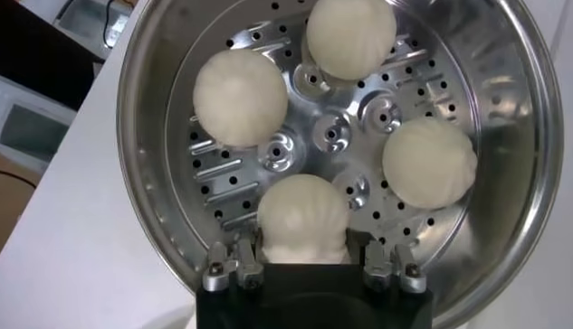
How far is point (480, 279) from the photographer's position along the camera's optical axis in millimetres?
202

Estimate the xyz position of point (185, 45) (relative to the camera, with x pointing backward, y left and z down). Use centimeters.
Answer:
(-23.9, 8.0, -9.4)

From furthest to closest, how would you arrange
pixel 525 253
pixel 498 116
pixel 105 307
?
pixel 105 307
pixel 498 116
pixel 525 253

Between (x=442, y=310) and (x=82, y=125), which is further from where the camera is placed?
(x=82, y=125)

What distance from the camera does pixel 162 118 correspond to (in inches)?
9.01

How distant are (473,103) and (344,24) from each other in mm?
141

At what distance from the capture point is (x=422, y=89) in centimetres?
27.5

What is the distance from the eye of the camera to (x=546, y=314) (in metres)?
0.407

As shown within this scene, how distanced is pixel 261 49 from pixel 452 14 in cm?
16.3

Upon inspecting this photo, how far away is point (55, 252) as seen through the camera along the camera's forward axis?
36.5cm

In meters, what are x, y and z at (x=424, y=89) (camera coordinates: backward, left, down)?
(-0.275, -0.127, -0.070)

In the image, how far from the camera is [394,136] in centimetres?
25.7

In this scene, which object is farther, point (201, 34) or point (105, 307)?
point (105, 307)

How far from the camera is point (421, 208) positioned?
267 mm

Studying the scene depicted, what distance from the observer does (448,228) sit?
266 mm

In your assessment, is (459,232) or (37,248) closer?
(459,232)

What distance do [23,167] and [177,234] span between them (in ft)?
3.084

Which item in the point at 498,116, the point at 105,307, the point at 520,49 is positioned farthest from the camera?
the point at 105,307

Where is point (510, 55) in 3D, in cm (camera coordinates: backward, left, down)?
(-22.2, -16.9, -8.2)

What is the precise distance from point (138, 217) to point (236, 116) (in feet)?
0.300

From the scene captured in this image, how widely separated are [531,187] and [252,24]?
0.250 m

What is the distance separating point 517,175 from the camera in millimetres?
220

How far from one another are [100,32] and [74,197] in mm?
807
